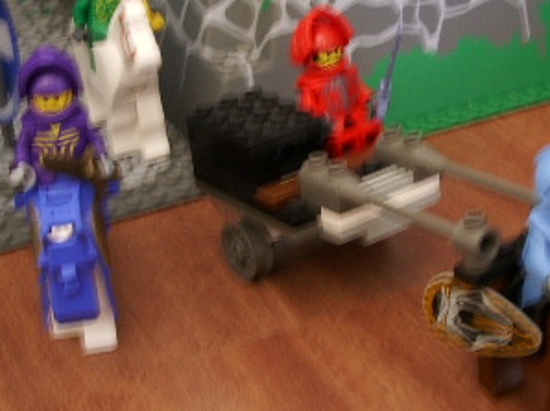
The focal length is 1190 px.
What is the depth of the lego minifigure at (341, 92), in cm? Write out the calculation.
Edges: (309, 11), (357, 160)
Actual size ≈ 4.6 cm
Apparent size = √((357 − 309)² + (160 − 11)²) = 157 px
Depth = focal length × actual size / apparent size = 1190 × 4.6 / 157 = 34.9 cm
